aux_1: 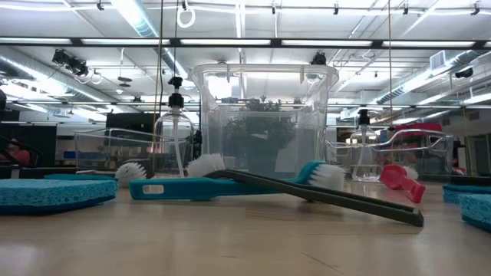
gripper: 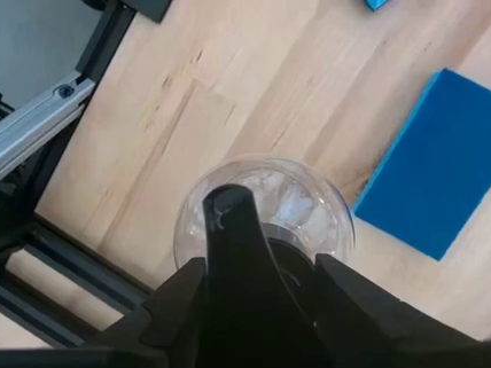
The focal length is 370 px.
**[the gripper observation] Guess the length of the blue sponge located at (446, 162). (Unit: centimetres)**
10.3 cm

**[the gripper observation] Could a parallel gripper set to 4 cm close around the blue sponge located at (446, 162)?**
Nope

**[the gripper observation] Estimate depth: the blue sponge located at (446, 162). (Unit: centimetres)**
22.8 cm

